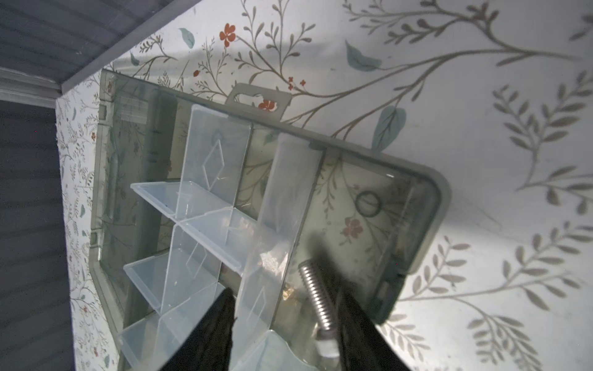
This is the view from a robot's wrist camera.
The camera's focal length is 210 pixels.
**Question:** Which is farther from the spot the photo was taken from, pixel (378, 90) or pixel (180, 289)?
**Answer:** pixel (180, 289)

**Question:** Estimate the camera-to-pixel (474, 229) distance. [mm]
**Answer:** ~106 mm

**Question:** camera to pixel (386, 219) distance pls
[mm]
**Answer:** ~125 mm

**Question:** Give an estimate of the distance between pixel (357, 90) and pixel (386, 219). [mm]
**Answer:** ~77 mm

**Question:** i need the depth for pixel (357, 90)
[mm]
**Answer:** ~131 mm

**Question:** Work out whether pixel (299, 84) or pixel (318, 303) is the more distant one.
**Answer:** pixel (299, 84)

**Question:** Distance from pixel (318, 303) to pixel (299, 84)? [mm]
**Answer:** ~138 mm

